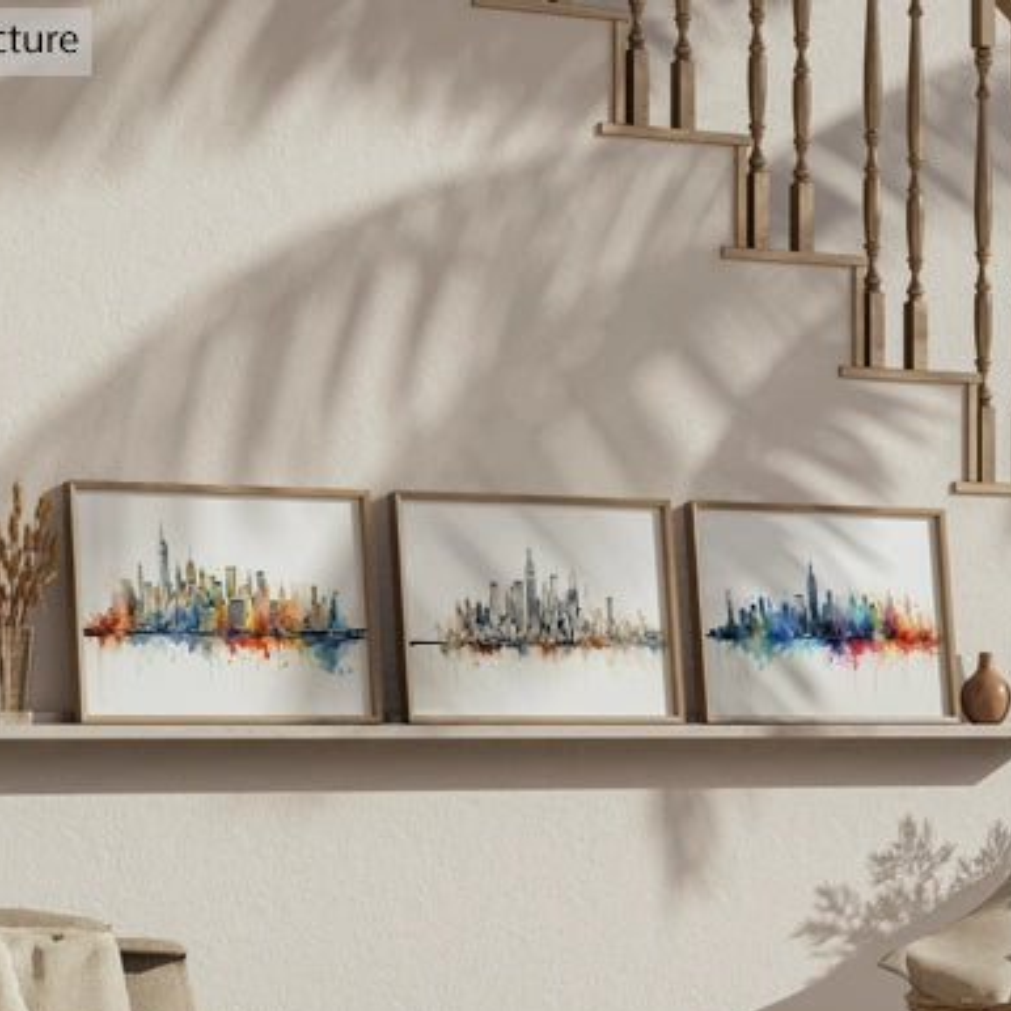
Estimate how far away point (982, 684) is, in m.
5.172
